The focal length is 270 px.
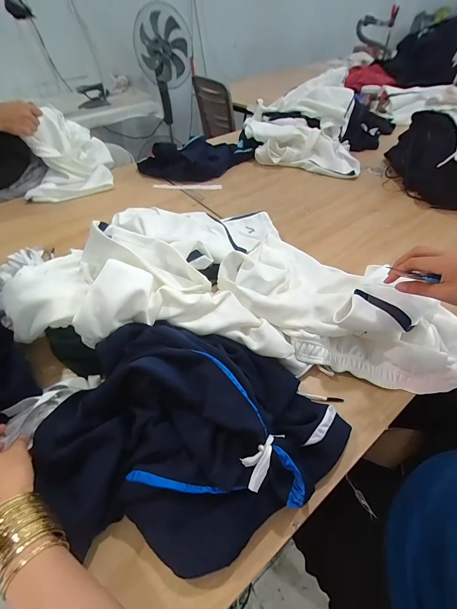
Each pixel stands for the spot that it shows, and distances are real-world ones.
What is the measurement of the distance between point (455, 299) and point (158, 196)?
87.3 cm

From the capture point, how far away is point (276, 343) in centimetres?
44.7

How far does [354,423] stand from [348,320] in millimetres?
158

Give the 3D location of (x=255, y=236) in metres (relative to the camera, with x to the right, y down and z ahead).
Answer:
(0.072, -0.182, 0.719)

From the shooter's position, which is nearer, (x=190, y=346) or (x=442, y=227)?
(x=190, y=346)

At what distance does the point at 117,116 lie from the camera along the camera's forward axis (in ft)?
5.719

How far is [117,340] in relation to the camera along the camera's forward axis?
41.6 cm

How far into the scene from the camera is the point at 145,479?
32.3 centimetres

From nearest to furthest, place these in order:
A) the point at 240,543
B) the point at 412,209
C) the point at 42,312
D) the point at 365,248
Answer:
the point at 240,543 → the point at 42,312 → the point at 365,248 → the point at 412,209

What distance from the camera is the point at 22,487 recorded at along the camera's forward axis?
0.287 meters

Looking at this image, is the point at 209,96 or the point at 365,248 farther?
the point at 209,96

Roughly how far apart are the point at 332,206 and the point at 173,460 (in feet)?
2.600

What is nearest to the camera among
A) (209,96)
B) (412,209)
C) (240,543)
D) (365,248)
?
(240,543)

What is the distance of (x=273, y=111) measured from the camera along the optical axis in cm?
105.0

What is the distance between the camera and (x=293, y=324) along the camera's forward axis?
0.469 meters

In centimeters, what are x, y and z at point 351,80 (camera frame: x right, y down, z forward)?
(64.3, -117.4, 141.1)

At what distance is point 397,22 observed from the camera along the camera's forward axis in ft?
6.039

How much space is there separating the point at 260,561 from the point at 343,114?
4.198ft

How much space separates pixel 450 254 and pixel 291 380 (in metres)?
0.276

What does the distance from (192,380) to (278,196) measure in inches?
28.08

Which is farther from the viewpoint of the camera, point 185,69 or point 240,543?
point 185,69

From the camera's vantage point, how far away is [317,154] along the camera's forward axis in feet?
3.241

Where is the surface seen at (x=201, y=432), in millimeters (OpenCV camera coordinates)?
(-36, 168, 352)
